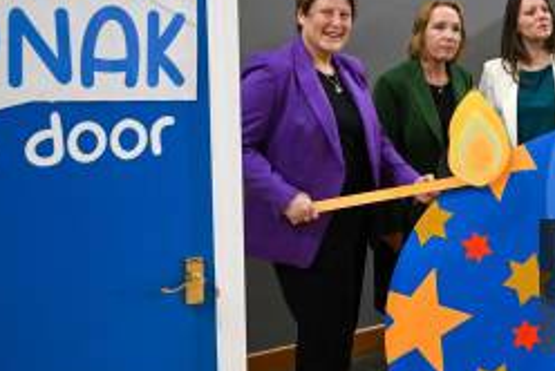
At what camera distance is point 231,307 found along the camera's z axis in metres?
1.73

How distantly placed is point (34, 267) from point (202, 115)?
1.30 ft

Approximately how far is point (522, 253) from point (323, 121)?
2.07 ft

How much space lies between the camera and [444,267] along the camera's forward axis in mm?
1870

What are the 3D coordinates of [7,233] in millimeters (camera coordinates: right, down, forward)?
(-454, 79, 1573)

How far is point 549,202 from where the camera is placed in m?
1.85

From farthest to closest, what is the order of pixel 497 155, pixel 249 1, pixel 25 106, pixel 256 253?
pixel 249 1, pixel 256 253, pixel 497 155, pixel 25 106

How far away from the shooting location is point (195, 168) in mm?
1671

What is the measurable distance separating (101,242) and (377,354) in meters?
2.07

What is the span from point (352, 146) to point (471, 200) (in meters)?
0.53

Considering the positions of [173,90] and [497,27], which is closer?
[173,90]

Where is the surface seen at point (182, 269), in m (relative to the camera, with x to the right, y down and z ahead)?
(-0.18, 0.16, 1.70)

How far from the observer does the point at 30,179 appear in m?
1.57

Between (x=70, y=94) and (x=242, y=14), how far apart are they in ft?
5.29

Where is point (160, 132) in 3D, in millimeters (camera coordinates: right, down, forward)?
(-211, -99, 1631)

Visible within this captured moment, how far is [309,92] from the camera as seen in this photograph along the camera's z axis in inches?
86.3

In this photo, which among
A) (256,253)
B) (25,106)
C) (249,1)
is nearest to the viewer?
(25,106)

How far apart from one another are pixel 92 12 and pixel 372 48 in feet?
6.31

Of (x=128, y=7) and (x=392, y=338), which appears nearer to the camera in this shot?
(x=128, y=7)

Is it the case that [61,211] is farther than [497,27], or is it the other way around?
[497,27]

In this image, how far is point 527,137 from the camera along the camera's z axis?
257cm

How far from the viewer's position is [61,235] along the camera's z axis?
1.61 m

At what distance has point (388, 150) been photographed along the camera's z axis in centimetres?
241
